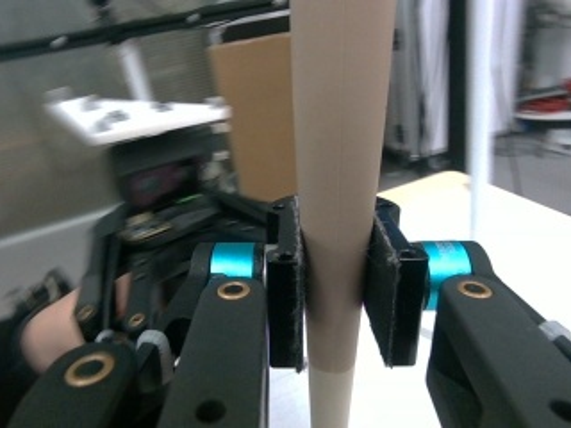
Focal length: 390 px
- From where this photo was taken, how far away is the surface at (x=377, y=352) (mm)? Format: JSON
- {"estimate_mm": 373}
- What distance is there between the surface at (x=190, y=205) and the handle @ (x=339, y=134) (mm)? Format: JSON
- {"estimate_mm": 153}
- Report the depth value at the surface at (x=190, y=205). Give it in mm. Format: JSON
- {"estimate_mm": 212}
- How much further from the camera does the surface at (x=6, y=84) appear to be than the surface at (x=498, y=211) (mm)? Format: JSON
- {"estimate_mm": 1698}
